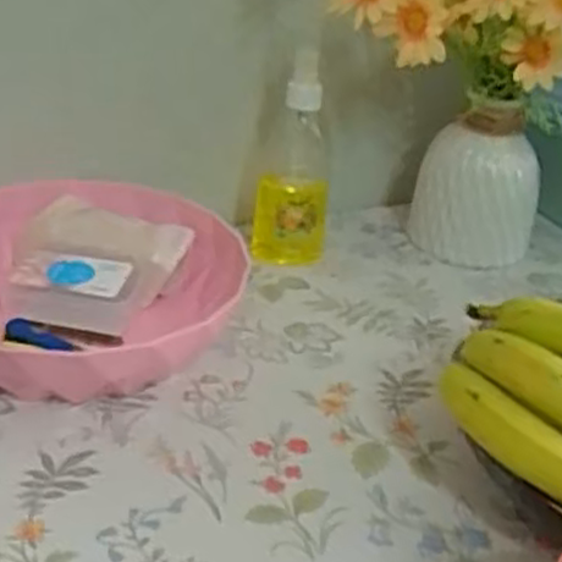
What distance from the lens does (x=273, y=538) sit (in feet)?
1.64

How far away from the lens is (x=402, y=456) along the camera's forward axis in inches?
22.21

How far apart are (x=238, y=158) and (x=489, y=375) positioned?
0.39 m

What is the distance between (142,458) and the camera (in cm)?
54.1

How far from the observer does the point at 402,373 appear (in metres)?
0.64

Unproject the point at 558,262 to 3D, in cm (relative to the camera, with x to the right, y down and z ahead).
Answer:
(25.3, -1.8, 81.1)

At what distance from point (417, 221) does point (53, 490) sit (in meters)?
0.43

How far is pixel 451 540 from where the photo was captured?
0.51 metres

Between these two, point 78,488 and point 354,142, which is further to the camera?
point 354,142

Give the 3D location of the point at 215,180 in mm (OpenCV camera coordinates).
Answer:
(-62, -96, 844)

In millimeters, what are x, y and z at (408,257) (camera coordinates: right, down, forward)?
(115, -22, 802)

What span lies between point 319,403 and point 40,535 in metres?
0.20

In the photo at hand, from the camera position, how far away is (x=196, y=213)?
28.35 inches

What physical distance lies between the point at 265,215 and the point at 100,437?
0.920 feet

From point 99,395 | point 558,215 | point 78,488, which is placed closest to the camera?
point 78,488

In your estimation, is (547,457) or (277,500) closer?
(547,457)

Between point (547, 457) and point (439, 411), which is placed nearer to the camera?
point (547, 457)

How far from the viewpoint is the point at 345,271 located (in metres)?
0.77

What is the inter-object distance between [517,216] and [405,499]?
32.2cm

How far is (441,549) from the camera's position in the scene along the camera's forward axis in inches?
19.75

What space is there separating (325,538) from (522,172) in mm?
386

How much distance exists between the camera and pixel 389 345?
674mm

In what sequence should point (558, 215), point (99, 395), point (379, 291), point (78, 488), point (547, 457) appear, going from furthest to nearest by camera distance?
point (558, 215), point (379, 291), point (99, 395), point (78, 488), point (547, 457)
